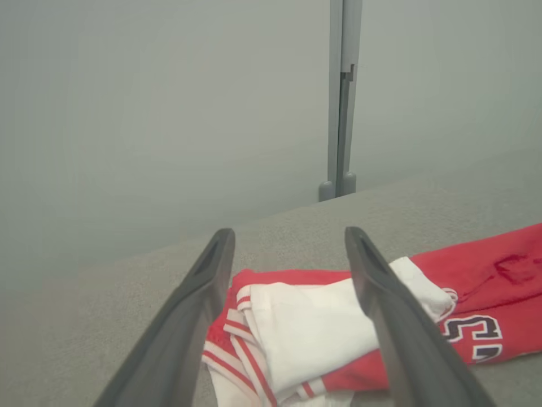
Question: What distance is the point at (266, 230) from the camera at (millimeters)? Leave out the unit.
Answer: 362

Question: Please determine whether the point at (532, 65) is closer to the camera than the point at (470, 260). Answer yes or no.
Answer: No

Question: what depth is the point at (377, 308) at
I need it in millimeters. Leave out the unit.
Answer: 75

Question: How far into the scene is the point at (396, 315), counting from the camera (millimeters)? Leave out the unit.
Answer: 69

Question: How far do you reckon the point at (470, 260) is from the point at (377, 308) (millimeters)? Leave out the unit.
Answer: 198

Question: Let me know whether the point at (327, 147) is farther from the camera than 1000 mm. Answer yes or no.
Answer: No

